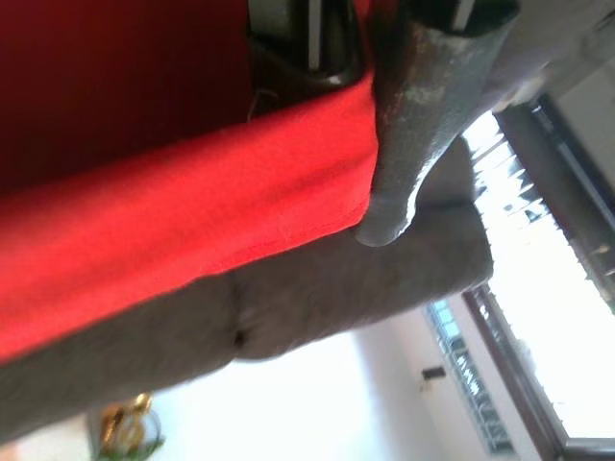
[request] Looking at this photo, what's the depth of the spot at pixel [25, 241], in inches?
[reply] 2.7 inches
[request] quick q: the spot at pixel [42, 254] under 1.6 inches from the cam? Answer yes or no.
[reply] No
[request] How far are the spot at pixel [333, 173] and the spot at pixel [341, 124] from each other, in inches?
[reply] 0.3 inches
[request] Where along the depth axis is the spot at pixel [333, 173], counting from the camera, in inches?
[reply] 2.5 inches
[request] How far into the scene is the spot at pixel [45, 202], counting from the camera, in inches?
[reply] 2.7 inches
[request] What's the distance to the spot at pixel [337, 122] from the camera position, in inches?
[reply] 2.4 inches
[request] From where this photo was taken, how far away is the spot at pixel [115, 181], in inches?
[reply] 2.7 inches
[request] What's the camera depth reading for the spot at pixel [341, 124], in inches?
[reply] 2.4 inches
